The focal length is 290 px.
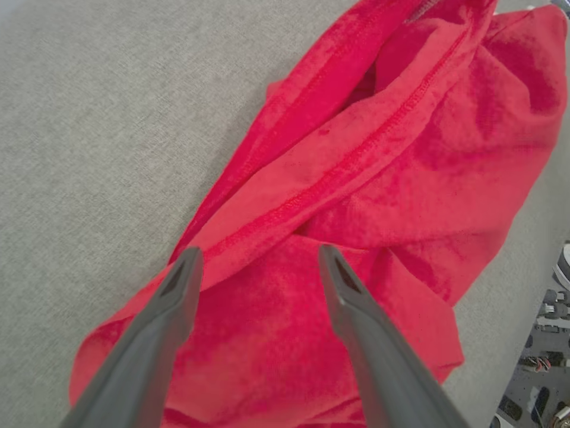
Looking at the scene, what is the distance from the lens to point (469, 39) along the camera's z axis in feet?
0.523

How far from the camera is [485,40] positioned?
6.64 inches

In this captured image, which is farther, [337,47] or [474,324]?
[474,324]

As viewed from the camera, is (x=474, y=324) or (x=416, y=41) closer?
(x=416, y=41)

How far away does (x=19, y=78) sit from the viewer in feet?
0.582

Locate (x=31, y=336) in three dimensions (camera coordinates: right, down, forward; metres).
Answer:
(-0.133, 0.065, 0.141)

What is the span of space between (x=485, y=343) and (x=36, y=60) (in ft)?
1.251

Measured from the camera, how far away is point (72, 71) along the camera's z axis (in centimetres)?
18.4

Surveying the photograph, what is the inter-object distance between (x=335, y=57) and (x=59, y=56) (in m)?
0.190

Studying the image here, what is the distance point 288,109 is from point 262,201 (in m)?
0.054

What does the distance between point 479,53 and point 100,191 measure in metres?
0.234

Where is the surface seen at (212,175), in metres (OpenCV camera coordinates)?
(-0.045, -0.025, 0.181)

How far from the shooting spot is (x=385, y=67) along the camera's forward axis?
168mm

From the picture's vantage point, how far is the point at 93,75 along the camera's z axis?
185mm

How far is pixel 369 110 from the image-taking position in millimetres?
142

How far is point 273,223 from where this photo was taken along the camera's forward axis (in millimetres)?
129

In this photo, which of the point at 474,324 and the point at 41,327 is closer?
the point at 41,327

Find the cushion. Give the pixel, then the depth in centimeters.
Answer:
[35,148], 16.5 centimeters
